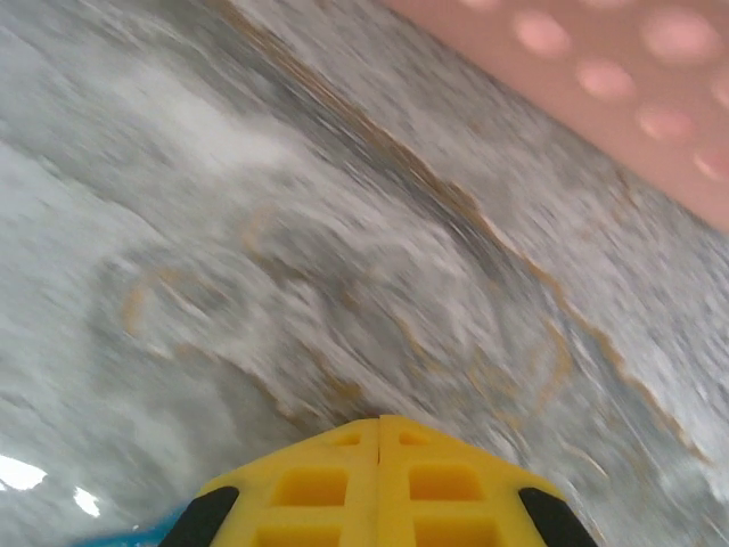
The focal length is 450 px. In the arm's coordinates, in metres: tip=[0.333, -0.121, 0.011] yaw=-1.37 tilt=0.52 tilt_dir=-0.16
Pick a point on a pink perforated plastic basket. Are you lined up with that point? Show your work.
Pink perforated plastic basket: pixel (631, 73)
Spot straight below the gripper: (375, 440)
Offset right in the picture: about 0.037 m
Offset up in the picture: about 0.067 m
Picture right, in the arm's axes = (cos(yaw), sin(yaw)) = (cos(-1.37), sin(-1.37)) = (0.199, -0.980)
Picture up, in the arm's axes = (-sin(yaw), cos(yaw)) = (0.980, 0.199)
Move = offset right * picture right + offset up * picture up = 0.037 * (0.199, -0.980) + 0.067 * (0.980, 0.199) = (0.073, -0.023) m
New position = tip + move = (0.333, -0.121) + (0.073, -0.023) = (0.406, -0.144) m
Distance to move = sqrt(0.073^2 + (-0.023)^2) = 0.077 m
Lined up (within 0.02 m)? 0.077 >= 0.02, so no
